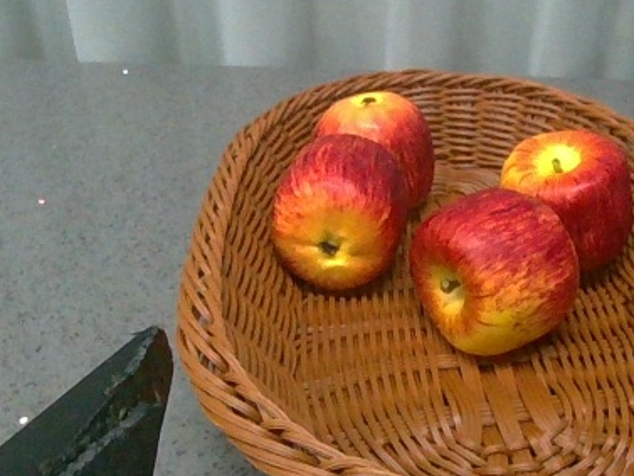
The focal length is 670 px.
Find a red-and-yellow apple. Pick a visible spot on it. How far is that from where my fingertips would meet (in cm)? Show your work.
Where the fingertips would meet: at (440, 338), depth ≈ 10.2 cm
Red-and-yellow apple: at (342, 194), depth ≈ 30.0 cm
Forward = object depth − fingertip depth = 30.0 − 10.2 = 19.8 cm
Right of the fingertips ≈ -2.6 cm
Down from the fingertips ≈ -2.3 cm
Distance = √(forward² + right² + down²) = √(19.8² + (-2.6)² + (-2.3)²) = 20.1 cm
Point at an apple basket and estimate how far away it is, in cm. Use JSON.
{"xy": [540, 465], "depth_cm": 24.5}
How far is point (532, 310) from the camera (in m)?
0.266
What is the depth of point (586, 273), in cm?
34.6
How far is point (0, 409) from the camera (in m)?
0.277
